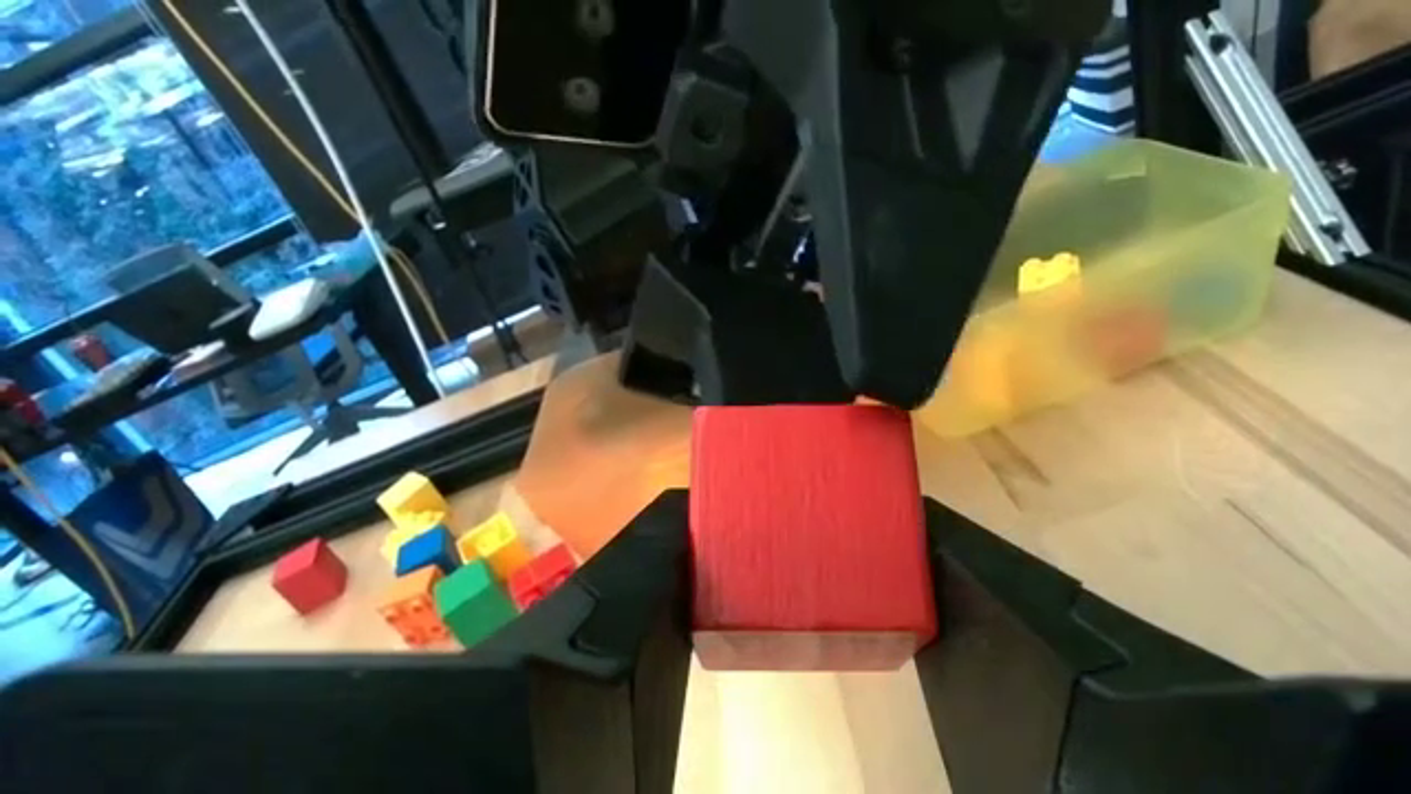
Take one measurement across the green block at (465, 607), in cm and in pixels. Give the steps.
Physical span ≈ 3.1 cm
Opposite edges: (444, 621), (499, 585)
Apparent span = √((499 − 444)² + (621 − 585)²) = 66 px
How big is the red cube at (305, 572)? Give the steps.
Physical span ≈ 4.2 cm
Opposite edges: (288, 551), (329, 600)
Apparent span = √((329 − 288)² + (600 − 551)²) = 64 px
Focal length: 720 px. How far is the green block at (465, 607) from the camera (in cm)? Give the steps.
Distance = focal length × physical span / apparent span = 720 × 3.1 / 66 = 33.8 cm
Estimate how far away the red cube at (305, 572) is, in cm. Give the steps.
Distance = focal length × physical span / apparent span = 720 × 4.2 / 64 = 47.2 cm
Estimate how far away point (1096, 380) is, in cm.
34.3
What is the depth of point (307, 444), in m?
3.014
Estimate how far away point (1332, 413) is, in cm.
28.1
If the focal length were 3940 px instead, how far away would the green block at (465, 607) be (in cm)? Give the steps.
Distance = focal length × physical span / apparent span = 3940 × 3.1 / 66 = 185.1 cm
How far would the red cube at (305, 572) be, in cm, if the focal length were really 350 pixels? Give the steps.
Distance = focal length × physical span / apparent span = 350 × 4.2 / 64 = 23.0 cm
